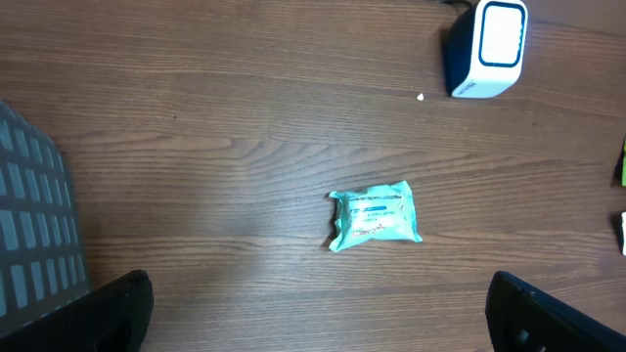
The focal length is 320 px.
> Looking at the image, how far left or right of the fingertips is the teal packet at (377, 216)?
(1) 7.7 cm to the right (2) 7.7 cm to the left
1
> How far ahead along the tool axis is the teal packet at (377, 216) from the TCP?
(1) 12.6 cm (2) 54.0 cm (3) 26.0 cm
3
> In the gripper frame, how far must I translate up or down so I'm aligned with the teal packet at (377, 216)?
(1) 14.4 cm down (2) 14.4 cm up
1
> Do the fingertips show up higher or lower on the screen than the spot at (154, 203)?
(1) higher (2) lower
2
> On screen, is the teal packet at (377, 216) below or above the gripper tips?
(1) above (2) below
1
